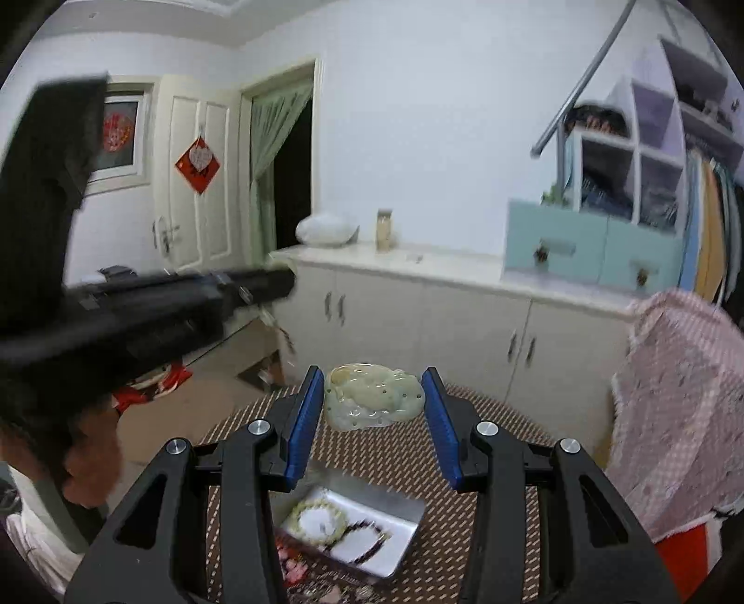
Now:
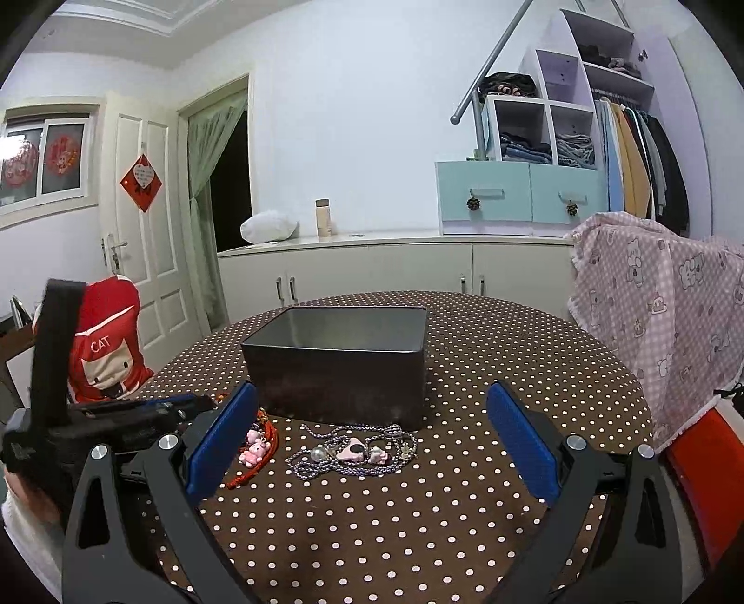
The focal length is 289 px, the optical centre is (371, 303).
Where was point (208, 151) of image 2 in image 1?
[270, 135]
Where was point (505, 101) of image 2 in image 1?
[593, 141]
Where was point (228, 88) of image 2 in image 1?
[292, 73]
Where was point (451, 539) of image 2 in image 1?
out of view
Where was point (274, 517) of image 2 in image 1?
out of view
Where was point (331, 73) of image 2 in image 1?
[404, 71]
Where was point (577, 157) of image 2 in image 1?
[659, 216]
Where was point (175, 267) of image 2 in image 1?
[229, 249]
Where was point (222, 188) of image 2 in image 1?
[286, 171]
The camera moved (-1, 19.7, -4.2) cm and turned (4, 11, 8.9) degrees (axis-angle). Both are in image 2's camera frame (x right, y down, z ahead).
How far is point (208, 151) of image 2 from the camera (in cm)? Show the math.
In image 1: (270, 135)
Lens distortion: too large to triangulate
Estimated depth ≈ 176.1 cm
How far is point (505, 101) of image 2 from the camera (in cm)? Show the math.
In image 1: (593, 141)
Lens distortion: too large to triangulate
Estimated depth ≈ 85.4 cm
